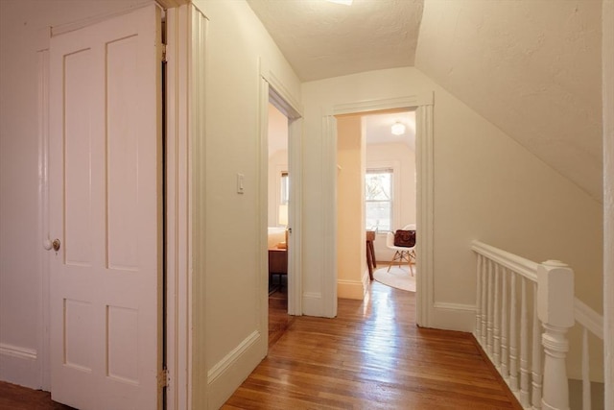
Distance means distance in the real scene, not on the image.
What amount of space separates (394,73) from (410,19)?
0.67 meters

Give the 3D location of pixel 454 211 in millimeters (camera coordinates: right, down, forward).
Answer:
(1319, 60, 2482)

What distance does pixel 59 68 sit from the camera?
1490 millimetres

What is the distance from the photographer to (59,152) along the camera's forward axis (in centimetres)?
149

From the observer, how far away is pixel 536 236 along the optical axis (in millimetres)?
2312

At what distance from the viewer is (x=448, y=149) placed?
2494 millimetres

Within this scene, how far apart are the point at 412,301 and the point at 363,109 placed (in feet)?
7.29

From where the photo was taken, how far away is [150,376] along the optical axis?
4.26 ft

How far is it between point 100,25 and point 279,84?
1219mm

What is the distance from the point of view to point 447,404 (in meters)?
1.52

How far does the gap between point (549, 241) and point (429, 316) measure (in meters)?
1.16

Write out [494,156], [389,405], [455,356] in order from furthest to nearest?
[494,156], [455,356], [389,405]

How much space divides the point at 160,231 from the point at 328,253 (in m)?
1.75

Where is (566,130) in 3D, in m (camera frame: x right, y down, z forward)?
(1.60, -0.46, 1.70)

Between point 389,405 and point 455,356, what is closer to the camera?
point 389,405

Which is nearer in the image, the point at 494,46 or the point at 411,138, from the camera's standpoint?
the point at 494,46

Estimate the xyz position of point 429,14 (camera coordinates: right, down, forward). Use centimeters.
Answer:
(83, -128, 187)

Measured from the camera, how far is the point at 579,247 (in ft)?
7.30

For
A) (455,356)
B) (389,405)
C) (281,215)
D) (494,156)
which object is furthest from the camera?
(281,215)

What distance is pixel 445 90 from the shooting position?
249cm

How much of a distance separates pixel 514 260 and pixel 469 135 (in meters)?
1.30

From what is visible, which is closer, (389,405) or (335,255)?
(389,405)

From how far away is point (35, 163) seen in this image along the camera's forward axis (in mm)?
1670
